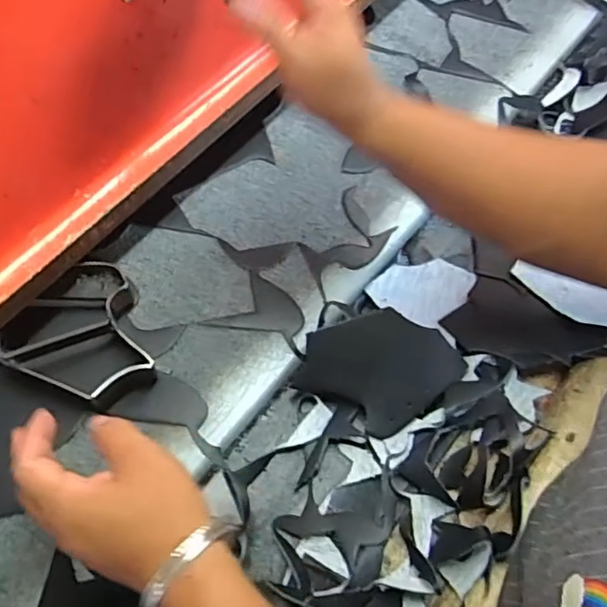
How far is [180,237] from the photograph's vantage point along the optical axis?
0.534m

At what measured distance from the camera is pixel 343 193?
1.853ft

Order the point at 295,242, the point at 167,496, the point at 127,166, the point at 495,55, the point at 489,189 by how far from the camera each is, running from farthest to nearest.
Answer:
the point at 495,55
the point at 295,242
the point at 127,166
the point at 489,189
the point at 167,496

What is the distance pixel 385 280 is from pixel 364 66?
0.218 meters

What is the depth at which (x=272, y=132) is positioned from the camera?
23.59 inches

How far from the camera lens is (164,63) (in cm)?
45.3

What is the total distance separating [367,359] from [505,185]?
0.551ft

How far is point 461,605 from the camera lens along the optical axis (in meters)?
0.386

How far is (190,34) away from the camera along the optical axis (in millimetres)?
453

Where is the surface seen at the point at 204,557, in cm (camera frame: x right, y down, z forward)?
(-5.2, 13.4, 31.1)

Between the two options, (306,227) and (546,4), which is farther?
(546,4)

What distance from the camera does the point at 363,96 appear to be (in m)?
0.392

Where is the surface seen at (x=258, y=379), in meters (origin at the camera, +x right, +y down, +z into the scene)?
(-0.036, 0.061, 0.474)

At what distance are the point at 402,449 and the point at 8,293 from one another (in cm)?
32.0

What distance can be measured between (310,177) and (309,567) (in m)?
0.344

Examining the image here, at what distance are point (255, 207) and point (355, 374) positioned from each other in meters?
0.188

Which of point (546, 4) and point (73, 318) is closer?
point (73, 318)

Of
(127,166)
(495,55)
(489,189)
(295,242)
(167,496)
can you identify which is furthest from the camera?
(495,55)

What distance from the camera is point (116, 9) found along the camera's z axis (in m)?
0.386

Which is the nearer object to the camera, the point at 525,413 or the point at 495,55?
the point at 525,413

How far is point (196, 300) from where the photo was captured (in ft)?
1.659

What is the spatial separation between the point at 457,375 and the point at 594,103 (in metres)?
0.373

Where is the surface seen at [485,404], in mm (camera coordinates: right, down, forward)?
(145, 81, 470)
